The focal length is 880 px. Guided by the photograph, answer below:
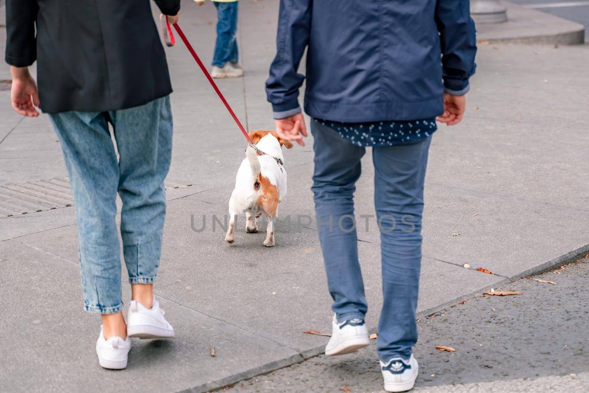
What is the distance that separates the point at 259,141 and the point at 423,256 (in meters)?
1.18

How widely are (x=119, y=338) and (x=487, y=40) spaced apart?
1018 cm

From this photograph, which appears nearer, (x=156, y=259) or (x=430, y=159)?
(x=156, y=259)

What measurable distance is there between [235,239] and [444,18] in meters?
2.44

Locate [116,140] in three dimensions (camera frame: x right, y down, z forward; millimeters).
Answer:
(-697, -218, 3456)

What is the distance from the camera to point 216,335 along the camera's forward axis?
12.7 ft

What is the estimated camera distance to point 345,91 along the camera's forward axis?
314cm

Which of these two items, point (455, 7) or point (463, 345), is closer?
point (455, 7)

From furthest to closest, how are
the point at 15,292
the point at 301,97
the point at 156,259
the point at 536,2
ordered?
the point at 536,2 → the point at 301,97 → the point at 15,292 → the point at 156,259

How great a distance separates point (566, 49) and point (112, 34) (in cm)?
1053

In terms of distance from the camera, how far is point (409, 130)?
318cm

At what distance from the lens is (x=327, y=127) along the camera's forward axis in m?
3.28

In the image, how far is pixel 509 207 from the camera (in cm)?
565

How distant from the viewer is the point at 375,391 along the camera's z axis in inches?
134

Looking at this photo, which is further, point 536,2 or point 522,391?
point 536,2

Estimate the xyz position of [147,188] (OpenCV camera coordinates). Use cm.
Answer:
(-59, -3, 356)

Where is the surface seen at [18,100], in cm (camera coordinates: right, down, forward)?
(-109, -38, 349)

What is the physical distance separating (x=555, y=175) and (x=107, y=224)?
3901 mm

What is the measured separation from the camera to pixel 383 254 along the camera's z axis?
3372 millimetres

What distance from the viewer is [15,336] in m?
3.84

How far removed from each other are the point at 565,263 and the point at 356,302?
182cm

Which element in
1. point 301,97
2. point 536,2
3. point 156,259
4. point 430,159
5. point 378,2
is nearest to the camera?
point 378,2

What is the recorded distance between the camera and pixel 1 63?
1145 centimetres
